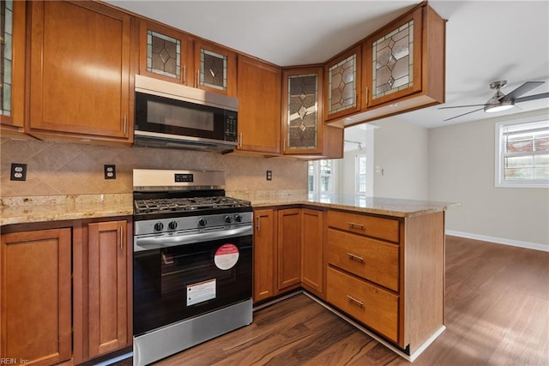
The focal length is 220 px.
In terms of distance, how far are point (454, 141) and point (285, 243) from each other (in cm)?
495

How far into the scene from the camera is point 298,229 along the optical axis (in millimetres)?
2146

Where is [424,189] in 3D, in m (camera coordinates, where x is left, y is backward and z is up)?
(-3.53, -5.29, -0.16)

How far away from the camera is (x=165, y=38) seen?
172cm

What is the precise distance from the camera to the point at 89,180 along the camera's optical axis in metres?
1.69

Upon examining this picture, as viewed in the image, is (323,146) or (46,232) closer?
(46,232)

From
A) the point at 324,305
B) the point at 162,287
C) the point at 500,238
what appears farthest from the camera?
the point at 500,238

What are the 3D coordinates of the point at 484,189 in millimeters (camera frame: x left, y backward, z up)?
(-4176, -4461, -137)

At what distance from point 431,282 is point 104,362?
2213mm

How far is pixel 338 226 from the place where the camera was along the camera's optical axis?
181 centimetres

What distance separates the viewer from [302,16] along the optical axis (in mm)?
1627

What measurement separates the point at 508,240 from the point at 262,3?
5629mm

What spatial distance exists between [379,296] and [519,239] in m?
4.48

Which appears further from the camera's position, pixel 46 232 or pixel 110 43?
pixel 110 43

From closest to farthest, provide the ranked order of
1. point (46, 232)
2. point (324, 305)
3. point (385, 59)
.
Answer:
point (46, 232), point (385, 59), point (324, 305)

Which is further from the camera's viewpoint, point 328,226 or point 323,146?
point 323,146

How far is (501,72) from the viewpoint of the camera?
259 centimetres

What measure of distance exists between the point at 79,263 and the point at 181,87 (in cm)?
132

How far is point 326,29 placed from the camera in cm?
176

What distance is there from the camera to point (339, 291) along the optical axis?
1.81 metres

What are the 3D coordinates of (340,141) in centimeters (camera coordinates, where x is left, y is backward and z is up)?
(-75, -252, 47)

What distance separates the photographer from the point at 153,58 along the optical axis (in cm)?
168

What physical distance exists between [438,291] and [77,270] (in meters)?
2.38
